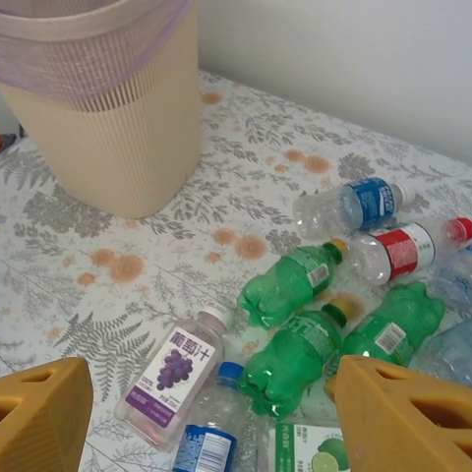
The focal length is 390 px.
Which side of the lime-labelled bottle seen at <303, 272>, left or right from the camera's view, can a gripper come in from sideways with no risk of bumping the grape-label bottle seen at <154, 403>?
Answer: right
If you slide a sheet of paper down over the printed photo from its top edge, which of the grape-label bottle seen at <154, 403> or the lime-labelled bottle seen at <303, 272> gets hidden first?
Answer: the lime-labelled bottle
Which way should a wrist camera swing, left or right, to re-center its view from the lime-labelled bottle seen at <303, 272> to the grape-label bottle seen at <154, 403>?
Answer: left
